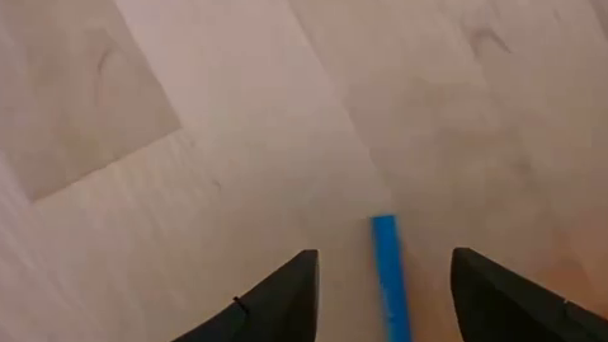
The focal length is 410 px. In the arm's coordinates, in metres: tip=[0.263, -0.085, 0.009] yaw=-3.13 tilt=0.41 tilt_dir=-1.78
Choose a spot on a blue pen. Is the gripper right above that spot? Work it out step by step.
Blue pen: at (390, 321)
Going straight down, the gripper lands at: (371, 255)
Offset right in the picture ≈ 0.007 m
Offset up in the picture ≈ -0.021 m
Picture right, in the arm's axes = (cos(yaw), sin(yaw)) = (cos(-3.13), sin(-3.13)) = (-1.000, -0.012)
Picture up, in the arm's axes = (-sin(yaw), cos(yaw)) = (0.012, -1.000)
Move = offset right × picture right + offset up × picture up = 0.007 × (-1.000, -0.012) + (-0.021) × (0.012, -1.000) = (-0.007, 0.021) m
Target = tip + move = (0.263, -0.085) + (-0.007, 0.021) = (0.256, -0.064) m
Length of the move = √((-0.007)² + 0.021²) = 0.022 m
Lined up (within 0.02 m)? 0.022 ≥ 0.02, so no
